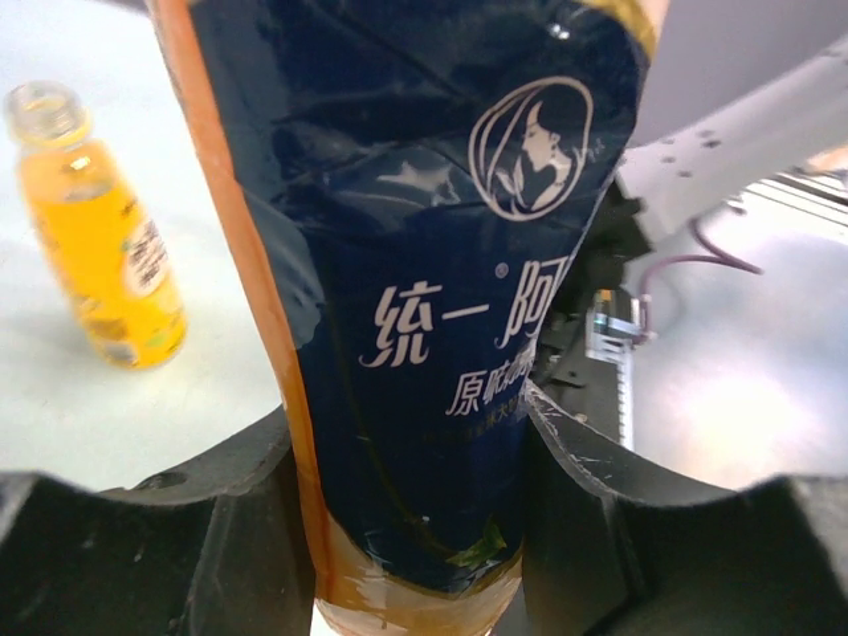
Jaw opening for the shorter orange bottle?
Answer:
5.7 centimetres
